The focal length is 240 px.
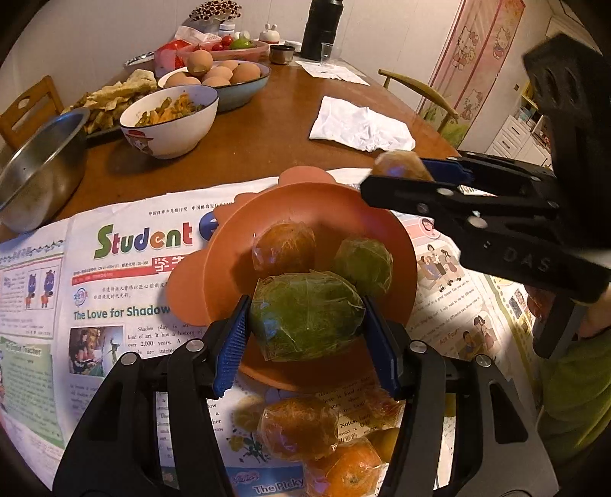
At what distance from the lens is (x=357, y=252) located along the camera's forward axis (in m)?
0.138

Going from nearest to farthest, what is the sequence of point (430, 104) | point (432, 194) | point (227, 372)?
point (227, 372) < point (432, 194) < point (430, 104)

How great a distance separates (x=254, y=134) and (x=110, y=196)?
0.604ft

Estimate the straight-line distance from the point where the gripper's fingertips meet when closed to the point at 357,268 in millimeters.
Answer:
37

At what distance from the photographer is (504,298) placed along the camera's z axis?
0.619 ft

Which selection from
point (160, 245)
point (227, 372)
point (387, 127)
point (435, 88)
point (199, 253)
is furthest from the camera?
point (435, 88)

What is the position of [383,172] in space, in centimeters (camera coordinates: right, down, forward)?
(4.4, -4.1, 12.5)

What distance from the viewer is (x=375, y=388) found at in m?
0.110

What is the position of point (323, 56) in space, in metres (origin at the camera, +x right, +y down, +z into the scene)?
(0.054, -0.548, 0.524)

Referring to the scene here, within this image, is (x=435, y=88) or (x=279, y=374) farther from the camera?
(x=435, y=88)

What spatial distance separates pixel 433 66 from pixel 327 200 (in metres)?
1.659

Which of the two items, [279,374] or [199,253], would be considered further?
[199,253]

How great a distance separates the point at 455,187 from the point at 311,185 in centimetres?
11.5

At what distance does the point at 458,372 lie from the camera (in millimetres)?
61

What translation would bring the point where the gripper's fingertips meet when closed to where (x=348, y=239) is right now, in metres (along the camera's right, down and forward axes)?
(0.028, -0.038, 0.018)

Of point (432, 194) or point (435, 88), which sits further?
point (435, 88)

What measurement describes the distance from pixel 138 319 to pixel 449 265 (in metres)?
0.265

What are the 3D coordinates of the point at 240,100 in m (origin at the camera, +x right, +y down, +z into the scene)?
(-0.093, -0.207, 0.286)

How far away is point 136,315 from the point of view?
0.407ft

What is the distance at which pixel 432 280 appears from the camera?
0.607 ft

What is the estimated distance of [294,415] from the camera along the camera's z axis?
0.279 feet

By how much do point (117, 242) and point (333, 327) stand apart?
17.5 centimetres

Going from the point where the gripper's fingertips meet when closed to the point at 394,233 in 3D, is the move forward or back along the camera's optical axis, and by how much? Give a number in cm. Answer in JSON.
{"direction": "forward", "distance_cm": 4.6}

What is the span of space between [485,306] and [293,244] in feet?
0.664

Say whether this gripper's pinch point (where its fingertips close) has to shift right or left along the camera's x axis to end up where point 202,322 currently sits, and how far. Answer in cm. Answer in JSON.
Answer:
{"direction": "left", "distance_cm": 5.4}

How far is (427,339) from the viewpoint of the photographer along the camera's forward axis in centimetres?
15.2

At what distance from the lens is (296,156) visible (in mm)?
250
